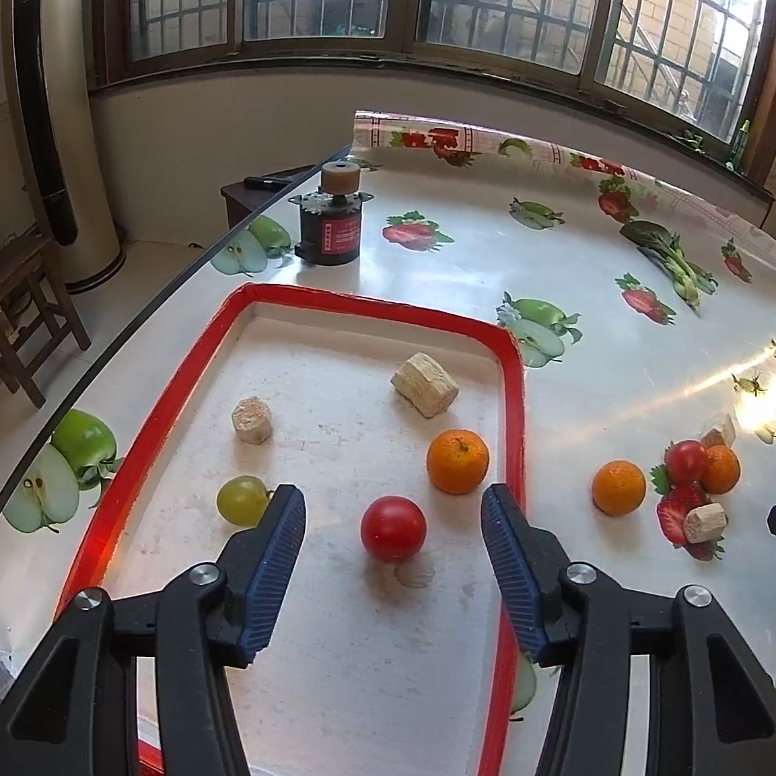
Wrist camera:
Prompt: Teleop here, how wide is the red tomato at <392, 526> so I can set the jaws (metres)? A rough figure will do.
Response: 0.03 m

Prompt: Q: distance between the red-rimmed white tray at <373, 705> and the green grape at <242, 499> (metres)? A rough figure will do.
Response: 0.12 m

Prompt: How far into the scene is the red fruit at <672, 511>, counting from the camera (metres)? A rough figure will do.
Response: 0.23 m

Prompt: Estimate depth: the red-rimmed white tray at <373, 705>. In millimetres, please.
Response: 149 mm

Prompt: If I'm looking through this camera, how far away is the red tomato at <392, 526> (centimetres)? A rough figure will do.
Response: 19 cm

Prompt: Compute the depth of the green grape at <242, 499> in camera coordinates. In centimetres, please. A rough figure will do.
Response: 19 cm

